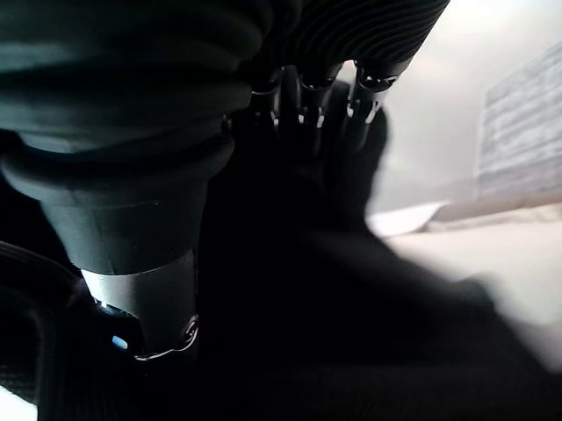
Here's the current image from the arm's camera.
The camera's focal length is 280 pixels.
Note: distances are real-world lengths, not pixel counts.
Quick check: how far is point (189, 215) from point (169, 254)?
Answer: 1 cm
How far into the scene is point (78, 57), counting from the camera?
Answer: 4 cm
In this image, is point (85, 189) over 10 cm away from the camera? Yes or no?
Answer: No
I'd like the distance from the camera to point (189, 215).
Answer: 6 cm
Which sits closer to the camera, point (169, 254) or point (389, 265), in this frame?
Answer: Point (169, 254)
Please give distance of point (184, 203) from point (78, 57).
Answer: 3 cm
